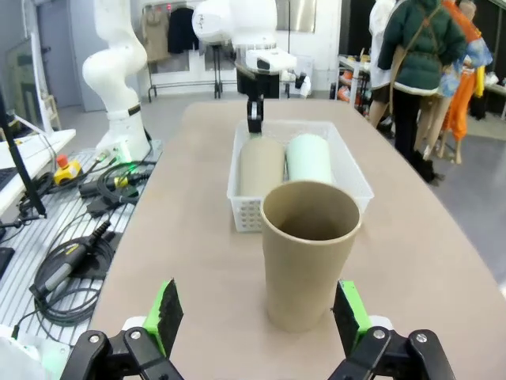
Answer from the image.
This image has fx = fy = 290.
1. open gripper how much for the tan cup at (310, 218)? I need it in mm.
~71 millimetres
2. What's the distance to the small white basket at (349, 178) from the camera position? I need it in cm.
~48.7 centimetres
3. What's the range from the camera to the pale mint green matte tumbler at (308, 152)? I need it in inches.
~18.7 inches
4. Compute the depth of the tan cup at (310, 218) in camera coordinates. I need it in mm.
~286 millimetres
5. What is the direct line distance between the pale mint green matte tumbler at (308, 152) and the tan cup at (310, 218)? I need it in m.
~0.215 metres
